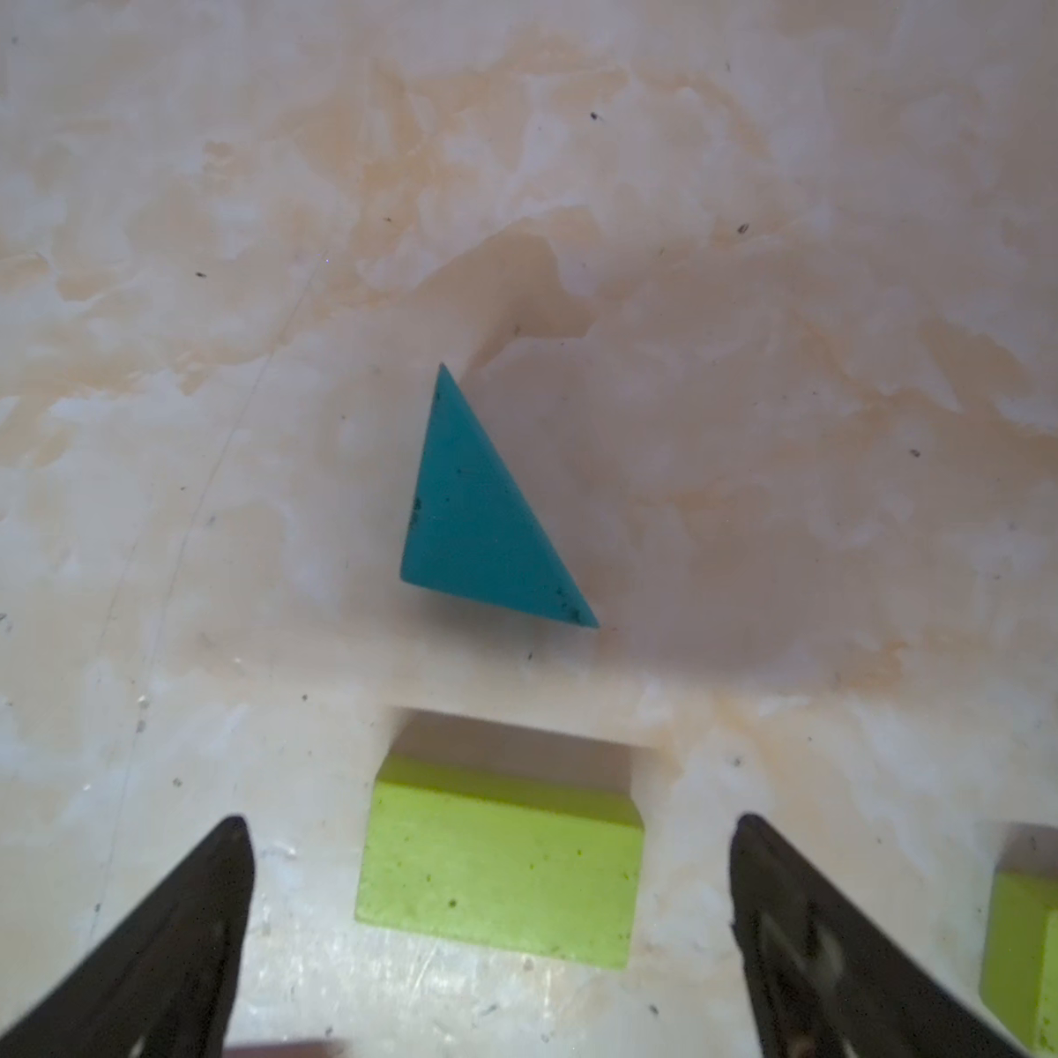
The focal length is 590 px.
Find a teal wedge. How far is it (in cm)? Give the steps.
Position in the image: (478, 512)
Edges: (401, 566), (522, 494)
Size in pixels = √((522 - 401)² + (566 - 494)²) = 141 px
Real size ≈ 2.7 cm
Distance from the camera = focal length × real size / size in pixels = 590 × 2.7 / 141 = 11.3 cm
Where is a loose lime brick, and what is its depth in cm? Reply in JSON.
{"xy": [502, 860], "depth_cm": 12.8}
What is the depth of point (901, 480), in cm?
14.3
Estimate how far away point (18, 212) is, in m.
0.148
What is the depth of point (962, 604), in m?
0.142
